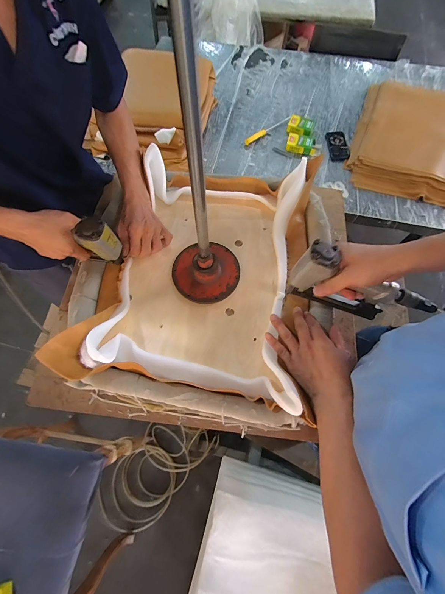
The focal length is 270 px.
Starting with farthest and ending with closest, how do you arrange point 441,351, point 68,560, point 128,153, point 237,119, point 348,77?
point 348,77
point 237,119
point 68,560
point 128,153
point 441,351

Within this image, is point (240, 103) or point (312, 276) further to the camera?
point (240, 103)

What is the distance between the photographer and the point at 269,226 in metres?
0.643

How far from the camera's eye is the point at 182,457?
4.605 ft

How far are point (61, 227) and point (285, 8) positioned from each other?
7.969 ft

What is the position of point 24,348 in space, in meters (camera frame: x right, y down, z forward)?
(-1.180, 0.306, 1.573)

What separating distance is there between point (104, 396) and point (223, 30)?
7.854 feet

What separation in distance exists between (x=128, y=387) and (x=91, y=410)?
0.373ft

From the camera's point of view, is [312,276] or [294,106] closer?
[312,276]

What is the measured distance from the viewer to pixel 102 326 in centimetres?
47.6

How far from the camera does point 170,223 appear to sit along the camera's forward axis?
0.636 meters

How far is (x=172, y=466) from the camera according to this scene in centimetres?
130.8

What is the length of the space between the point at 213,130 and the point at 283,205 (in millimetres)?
861

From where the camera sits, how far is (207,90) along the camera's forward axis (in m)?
1.215

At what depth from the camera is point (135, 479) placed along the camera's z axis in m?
1.400

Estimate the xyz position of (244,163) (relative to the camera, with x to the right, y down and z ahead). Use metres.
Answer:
(0.094, -0.587, 1.163)

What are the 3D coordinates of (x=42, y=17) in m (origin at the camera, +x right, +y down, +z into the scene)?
(-0.241, -0.374, 0.344)

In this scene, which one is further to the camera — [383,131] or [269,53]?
[269,53]

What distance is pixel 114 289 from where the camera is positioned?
1.894 feet

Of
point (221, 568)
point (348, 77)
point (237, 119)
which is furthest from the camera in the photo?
point (348, 77)

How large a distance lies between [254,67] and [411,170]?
0.974m

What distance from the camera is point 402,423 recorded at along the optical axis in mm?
257

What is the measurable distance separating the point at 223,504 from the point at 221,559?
15.6 cm
